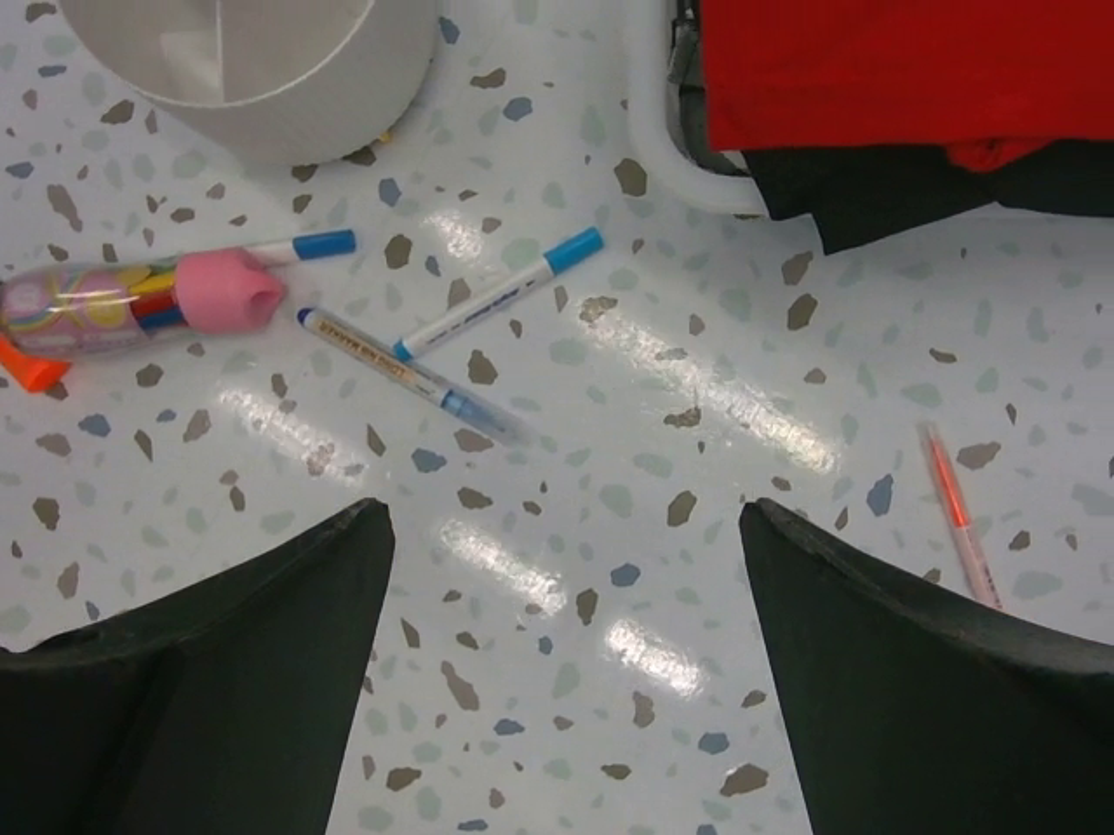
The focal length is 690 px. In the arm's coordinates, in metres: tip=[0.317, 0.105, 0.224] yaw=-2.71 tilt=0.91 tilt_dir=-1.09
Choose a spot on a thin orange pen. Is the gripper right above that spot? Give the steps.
Thin orange pen: pixel (958, 514)
Where the gripper would land: (594, 473)
Offset right in the image ≈ 0.185 m
Offset up in the image ≈ -0.021 m
Image right, in the arm's axes = (cos(yaw), sin(yaw)) = (cos(-2.71), sin(-2.71)) = (-0.908, -0.418)
Image up, in the arm's axes = (-sin(yaw), cos(yaw)) = (0.418, -0.908)
Move = offset right * image right + offset up * image up = 0.185 * (-0.908, -0.418) + (-0.021) * (0.418, -0.908) = (-0.177, -0.058) m
New position = tip + move = (0.317, 0.105) + (-0.177, -0.058) = (0.140, 0.047) m
Length of the move = sqrt((-0.177)^2 + (-0.058)^2) = 0.186 m
Lined up (within 0.02 m)? 0.186 >= 0.02, so no
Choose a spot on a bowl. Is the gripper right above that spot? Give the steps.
Bowl: pixel (261, 70)
Where the gripper would land: (594, 473)
Offset right in the image ≈ -0.154 m
Offset up in the image ≈ 0.192 m
Image right, in the arm's axes = (cos(yaw), sin(yaw)) = (cos(-2.71), sin(-2.71)) = (-0.908, -0.418)
Image up, in the arm's axes = (-sin(yaw), cos(yaw)) = (0.418, -0.908)
Move = offset right * image right + offset up * image up = -0.154 * (-0.908, -0.418) + 0.192 * (0.418, -0.908) = (0.220, -0.110) m
New position = tip + move = (0.317, 0.105) + (0.220, -0.110) = (0.537, -0.005) m
Length of the move = sqrt(0.220^2 + (-0.110)^2) = 0.246 m
Lined up (within 0.02 m)? 0.246 >= 0.02, so no
